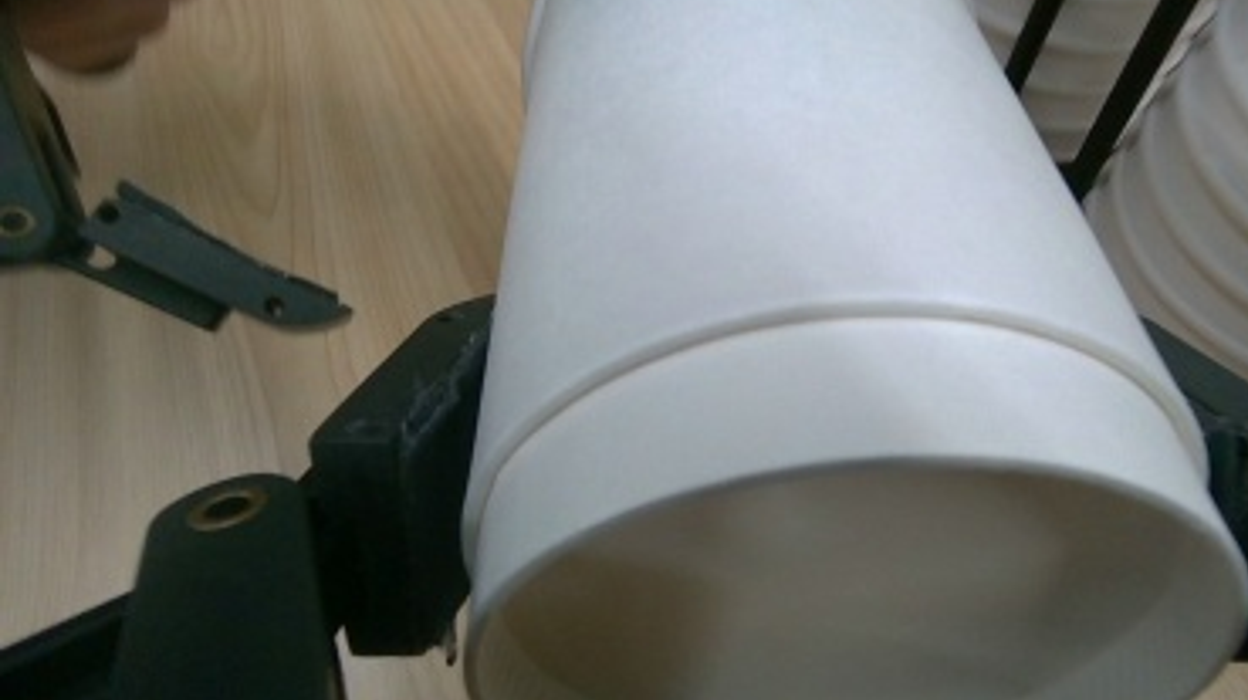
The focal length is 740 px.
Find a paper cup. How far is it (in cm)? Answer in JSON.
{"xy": [867, 390], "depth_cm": 4.9}
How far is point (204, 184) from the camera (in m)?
0.253
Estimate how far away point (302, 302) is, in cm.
12.5
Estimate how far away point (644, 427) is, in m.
0.052
